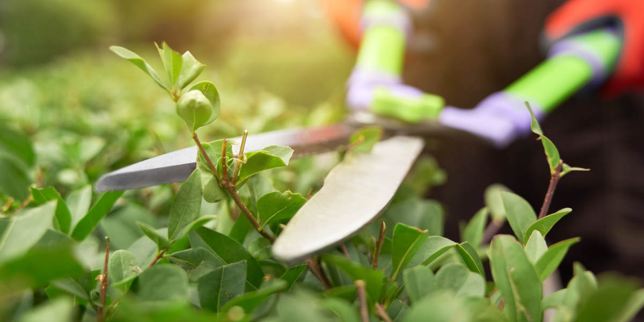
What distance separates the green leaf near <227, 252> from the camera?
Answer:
Seen from the camera, the green leaf near <227, 252> lies at a depth of 28.7cm.
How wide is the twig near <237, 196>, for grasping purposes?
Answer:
The twig near <237, 196> measures 0.3cm across.
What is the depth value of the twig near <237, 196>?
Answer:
The picture puts the twig near <237, 196> at a depth of 28.3cm.
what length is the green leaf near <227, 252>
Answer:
The longest measurement of the green leaf near <227, 252> is around 5.1cm.
